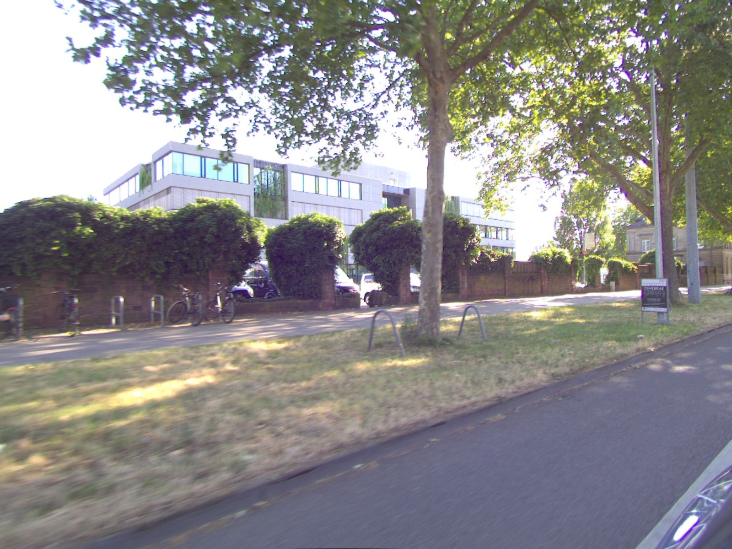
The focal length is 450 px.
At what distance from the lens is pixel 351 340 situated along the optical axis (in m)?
9.33

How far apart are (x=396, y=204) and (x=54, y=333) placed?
1517 centimetres

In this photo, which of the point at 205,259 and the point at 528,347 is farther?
the point at 205,259

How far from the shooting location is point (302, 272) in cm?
1805

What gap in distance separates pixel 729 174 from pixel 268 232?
25419 mm

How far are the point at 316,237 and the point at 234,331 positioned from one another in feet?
25.2

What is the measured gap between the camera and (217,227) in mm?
14710

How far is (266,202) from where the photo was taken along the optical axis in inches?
2191

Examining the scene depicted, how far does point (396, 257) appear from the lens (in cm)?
2131

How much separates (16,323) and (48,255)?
8.77ft

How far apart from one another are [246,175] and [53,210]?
44431 millimetres

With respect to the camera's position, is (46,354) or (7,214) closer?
(46,354)

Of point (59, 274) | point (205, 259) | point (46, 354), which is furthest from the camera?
point (205, 259)

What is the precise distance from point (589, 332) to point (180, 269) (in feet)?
38.5

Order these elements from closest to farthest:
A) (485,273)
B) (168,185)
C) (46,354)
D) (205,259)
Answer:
(46,354) < (205,259) < (485,273) < (168,185)

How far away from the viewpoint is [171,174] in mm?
47690

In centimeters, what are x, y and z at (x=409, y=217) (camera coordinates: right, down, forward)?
(712, -907, 7563)

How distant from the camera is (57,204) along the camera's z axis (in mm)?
11842

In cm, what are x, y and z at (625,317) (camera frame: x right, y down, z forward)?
(752, 121, 1353)

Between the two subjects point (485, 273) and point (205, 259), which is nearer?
point (205, 259)

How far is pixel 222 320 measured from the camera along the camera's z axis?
13.6m

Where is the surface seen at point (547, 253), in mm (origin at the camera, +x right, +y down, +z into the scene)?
(12122, -1339, 30930)

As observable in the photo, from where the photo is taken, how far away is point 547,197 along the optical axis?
2754 centimetres
